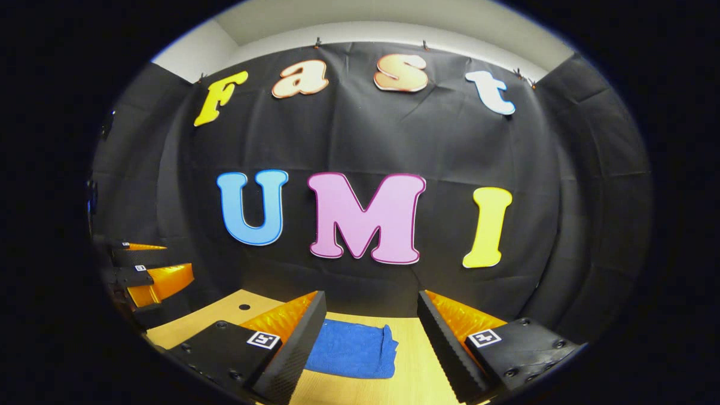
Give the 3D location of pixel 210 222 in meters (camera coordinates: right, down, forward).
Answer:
(-0.658, 0.091, 0.651)

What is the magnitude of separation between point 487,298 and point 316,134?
96.0 cm

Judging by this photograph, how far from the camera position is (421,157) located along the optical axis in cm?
54.4

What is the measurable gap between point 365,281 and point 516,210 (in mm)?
613

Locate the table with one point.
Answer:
(415, 384)

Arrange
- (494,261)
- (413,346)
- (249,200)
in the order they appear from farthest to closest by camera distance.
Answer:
(249,200)
(494,261)
(413,346)

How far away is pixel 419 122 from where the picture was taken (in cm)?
54.4

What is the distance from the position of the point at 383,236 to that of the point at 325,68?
769 millimetres

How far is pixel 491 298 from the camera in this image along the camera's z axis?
1.799 feet

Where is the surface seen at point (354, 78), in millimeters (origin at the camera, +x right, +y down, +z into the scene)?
(-20, -517, 565)

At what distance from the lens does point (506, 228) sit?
0.517m

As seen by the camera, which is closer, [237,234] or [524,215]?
[524,215]

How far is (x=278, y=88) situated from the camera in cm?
60.8

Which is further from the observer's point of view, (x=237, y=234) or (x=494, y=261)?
(x=237, y=234)

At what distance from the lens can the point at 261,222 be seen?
640 millimetres

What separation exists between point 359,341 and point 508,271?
611 millimetres

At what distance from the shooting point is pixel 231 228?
640 millimetres

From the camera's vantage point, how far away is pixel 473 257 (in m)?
0.540
